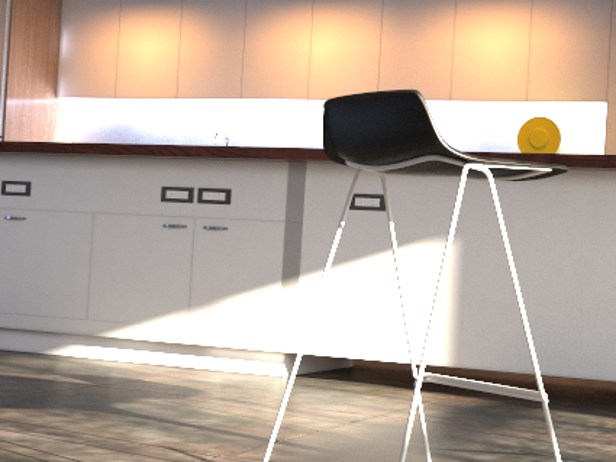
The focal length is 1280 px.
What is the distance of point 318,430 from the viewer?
3.80m

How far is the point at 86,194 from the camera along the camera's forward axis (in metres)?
5.84

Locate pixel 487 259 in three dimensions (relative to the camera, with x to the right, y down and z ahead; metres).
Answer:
(0.71, 0.12, 5.06)

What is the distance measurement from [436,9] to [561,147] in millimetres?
1243

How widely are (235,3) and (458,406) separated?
15.1 feet

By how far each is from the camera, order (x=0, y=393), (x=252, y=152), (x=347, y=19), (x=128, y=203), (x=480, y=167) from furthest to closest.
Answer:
(x=347, y=19), (x=128, y=203), (x=252, y=152), (x=0, y=393), (x=480, y=167)

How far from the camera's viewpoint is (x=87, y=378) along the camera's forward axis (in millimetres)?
4940

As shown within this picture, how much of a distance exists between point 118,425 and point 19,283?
95.4 inches

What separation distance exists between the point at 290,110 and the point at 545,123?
1928mm

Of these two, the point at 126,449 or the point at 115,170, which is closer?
the point at 126,449

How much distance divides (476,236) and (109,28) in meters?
4.62

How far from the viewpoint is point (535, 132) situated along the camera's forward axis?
7469mm

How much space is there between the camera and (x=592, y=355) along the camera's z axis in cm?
488

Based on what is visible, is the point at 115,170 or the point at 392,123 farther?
the point at 115,170

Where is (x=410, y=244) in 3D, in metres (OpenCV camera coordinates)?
(0.42, 0.05, 5.20)

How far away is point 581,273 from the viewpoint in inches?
193

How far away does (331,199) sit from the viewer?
5349 millimetres

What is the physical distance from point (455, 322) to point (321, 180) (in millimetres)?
831

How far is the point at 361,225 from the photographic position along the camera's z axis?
5288 mm

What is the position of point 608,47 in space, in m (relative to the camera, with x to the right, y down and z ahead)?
(1.78, -1.09, 7.56)

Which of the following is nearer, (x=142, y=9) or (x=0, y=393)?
(x=0, y=393)

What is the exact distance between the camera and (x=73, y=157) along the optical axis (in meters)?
5.87

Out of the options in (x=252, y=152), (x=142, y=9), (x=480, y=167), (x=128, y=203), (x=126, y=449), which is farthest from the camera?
(x=142, y=9)
